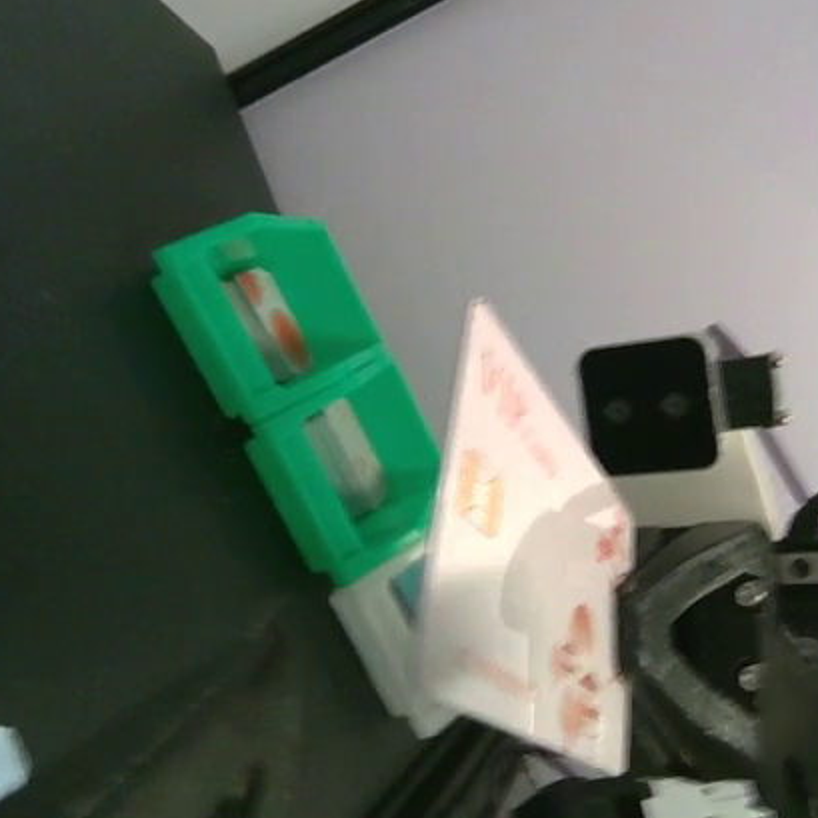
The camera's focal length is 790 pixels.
1. Please tell me how far I should go up or down in the end effector's frame to center on the card at (521, 541). [mm]
4 mm up
2. Is the gripper going to be short of the card at (521, 541) even after moving 9.6 mm in the direction it points? Answer yes or no.
yes
